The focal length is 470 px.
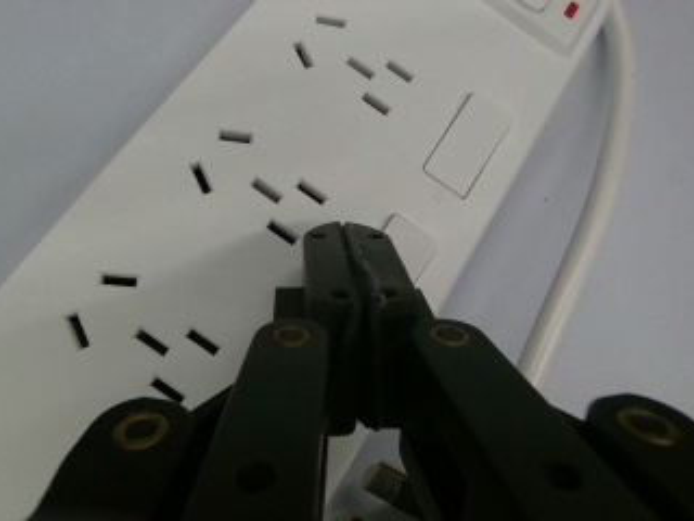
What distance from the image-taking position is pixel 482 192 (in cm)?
12.7

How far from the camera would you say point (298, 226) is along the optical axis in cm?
11.4

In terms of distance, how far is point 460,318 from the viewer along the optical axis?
144 mm

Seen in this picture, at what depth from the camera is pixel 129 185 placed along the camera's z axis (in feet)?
0.350

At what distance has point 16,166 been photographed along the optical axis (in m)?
0.123

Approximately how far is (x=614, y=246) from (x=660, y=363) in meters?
0.040

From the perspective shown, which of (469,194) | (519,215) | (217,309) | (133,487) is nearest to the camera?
(133,487)

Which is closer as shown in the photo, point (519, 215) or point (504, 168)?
point (504, 168)

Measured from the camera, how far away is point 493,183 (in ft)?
0.423

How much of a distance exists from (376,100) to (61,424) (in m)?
0.107

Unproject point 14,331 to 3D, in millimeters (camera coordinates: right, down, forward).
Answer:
(-71, 15, 94)

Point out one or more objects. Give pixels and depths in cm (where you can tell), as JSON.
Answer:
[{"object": "red light", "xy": [571, 9]}, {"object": "power strip", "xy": [176, 218], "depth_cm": 10.7}, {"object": "small white switch", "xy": [413, 239], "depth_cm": 11.9}]

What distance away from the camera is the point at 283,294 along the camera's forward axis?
0.095 meters

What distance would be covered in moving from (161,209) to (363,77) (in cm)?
6.4

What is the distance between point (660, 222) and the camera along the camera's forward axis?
169 millimetres

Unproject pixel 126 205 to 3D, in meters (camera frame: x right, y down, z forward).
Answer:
(-0.051, -0.013, 0.105)

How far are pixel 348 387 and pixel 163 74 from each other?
112 mm
